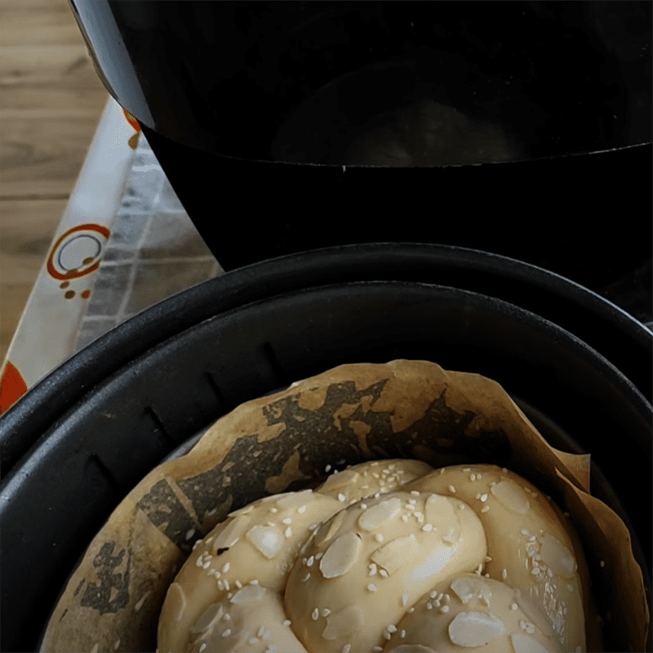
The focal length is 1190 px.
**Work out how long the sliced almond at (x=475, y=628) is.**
0.7 inches

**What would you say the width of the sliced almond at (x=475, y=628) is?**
0.4 inches

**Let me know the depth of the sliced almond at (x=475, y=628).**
14.2 inches

